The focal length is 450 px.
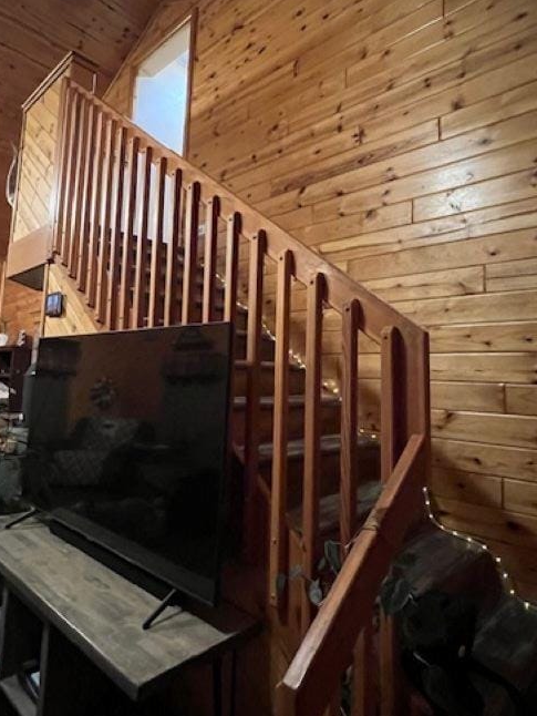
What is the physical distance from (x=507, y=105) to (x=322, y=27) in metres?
1.47

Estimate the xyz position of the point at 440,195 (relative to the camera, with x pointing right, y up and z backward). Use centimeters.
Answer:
(83, 79, -218)

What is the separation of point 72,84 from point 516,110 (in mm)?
2688

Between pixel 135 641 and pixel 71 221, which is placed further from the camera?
pixel 71 221

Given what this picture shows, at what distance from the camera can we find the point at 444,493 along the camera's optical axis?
7.00 ft

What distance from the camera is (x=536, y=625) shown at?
1.71m

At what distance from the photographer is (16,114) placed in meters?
4.48

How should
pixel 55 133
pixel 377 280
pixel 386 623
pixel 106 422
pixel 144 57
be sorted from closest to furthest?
pixel 386 623 < pixel 106 422 < pixel 377 280 < pixel 55 133 < pixel 144 57

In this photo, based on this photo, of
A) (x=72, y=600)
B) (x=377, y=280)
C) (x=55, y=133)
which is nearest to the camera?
(x=72, y=600)

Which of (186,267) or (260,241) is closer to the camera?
(260,241)

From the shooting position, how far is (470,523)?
2051 millimetres

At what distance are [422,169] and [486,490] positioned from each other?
60.6 inches

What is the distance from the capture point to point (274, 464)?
141 cm

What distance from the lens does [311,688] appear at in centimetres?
84

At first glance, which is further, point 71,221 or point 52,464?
point 71,221

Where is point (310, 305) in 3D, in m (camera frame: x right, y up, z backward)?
(0.13, 0.17, -1.40)

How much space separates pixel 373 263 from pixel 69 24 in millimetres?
3910

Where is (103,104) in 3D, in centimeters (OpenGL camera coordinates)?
(-99, 152, -259)

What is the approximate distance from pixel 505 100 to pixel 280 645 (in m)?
2.32

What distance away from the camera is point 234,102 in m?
3.38

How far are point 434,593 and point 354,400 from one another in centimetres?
49

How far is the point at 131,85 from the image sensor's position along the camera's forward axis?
4.52 meters

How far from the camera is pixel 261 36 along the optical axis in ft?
10.5
